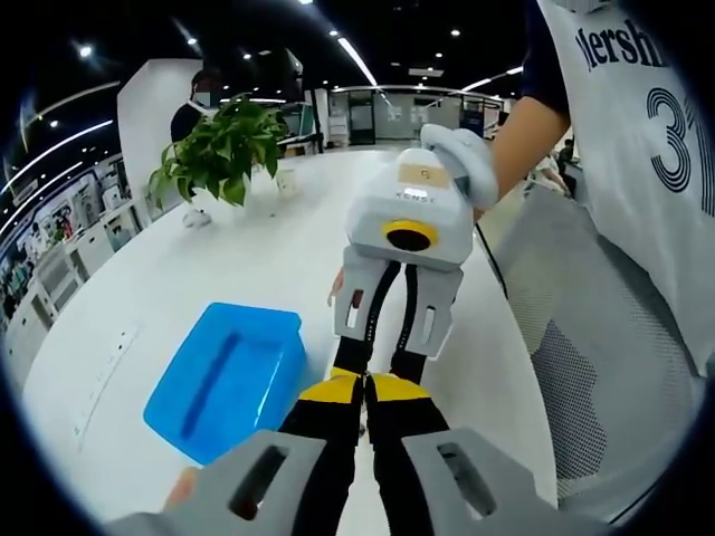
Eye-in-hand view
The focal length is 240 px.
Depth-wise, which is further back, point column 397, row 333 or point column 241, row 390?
Point column 397, row 333.
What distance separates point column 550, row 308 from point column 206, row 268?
582 mm.
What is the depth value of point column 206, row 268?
391 mm.
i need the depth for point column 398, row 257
146 mm.
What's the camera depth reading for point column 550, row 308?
236 mm.
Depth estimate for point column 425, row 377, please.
209 mm.
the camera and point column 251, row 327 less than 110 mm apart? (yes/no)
No.
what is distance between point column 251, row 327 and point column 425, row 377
194 mm.
